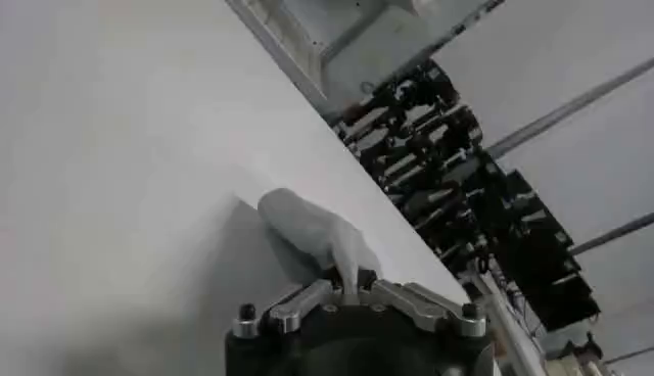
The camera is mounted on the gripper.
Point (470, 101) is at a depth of 66.7 inches.
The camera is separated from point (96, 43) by 9.0 inches.
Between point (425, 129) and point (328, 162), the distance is 31.2 inches.
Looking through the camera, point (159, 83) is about 10.5 inches away.
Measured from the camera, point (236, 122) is 13.3 inches away.
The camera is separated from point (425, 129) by 47.1 inches.
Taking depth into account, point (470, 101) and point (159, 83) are 67.1 inches apart.
